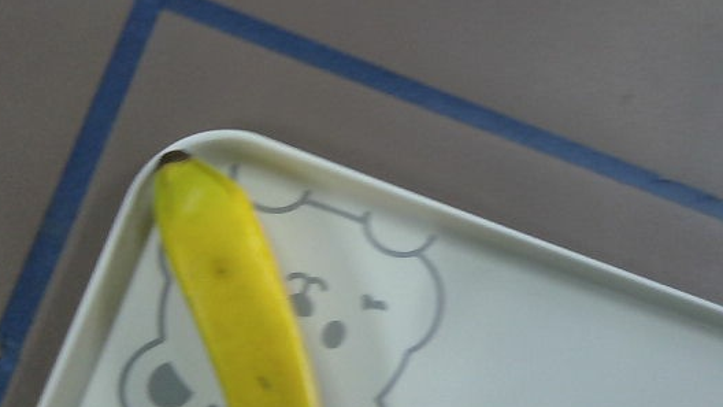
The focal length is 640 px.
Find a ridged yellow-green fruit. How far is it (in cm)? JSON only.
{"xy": [218, 251], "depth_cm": 20.2}
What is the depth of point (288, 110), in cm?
24.9
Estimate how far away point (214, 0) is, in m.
0.245
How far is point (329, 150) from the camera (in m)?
0.252
